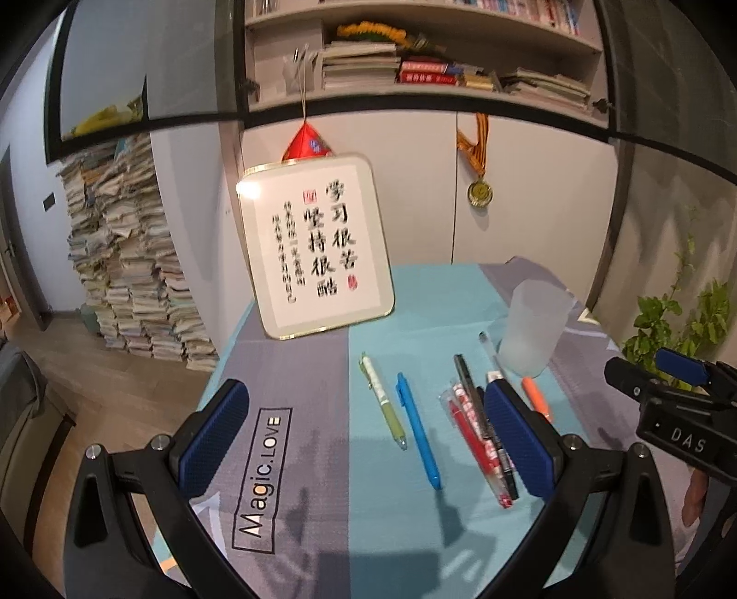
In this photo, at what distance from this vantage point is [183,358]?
102.4 cm

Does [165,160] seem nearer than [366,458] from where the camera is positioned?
No

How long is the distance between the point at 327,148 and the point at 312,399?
1.596 feet

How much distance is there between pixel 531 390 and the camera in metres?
0.267

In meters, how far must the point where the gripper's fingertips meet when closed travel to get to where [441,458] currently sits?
0.160

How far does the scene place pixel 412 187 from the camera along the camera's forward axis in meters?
0.626

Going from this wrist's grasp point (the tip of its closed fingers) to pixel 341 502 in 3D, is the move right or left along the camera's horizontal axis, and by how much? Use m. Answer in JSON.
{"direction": "left", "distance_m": 0.024}

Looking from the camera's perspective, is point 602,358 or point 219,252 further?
point 219,252

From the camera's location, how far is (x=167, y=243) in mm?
734

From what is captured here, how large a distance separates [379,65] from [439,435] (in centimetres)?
74.1

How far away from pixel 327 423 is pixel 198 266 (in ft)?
2.105

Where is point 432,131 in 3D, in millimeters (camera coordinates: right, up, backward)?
(142, 385, -548)

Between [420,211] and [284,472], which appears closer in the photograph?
[284,472]

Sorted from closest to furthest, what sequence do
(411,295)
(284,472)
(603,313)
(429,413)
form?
(284,472) → (429,413) → (411,295) → (603,313)

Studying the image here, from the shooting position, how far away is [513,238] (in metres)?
0.683

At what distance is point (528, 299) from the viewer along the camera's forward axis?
29.8 centimetres

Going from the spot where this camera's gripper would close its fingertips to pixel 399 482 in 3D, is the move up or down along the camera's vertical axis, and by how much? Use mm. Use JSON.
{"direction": "down", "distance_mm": 123}

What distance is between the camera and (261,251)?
1.162 feet

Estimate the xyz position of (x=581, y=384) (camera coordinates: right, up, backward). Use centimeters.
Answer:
(26.4, -10.5, -26.7)

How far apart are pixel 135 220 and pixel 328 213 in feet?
2.698

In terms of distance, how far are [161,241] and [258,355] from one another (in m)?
0.706

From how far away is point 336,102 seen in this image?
537 millimetres

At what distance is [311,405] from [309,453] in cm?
5.9

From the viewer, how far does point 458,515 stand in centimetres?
17.5

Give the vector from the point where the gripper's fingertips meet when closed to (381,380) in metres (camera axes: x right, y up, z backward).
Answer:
(0.013, -0.056, -0.183)

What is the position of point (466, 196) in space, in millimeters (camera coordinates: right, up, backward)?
(236, 255, -632)

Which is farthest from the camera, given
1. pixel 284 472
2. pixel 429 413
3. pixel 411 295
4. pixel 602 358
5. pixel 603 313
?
pixel 603 313
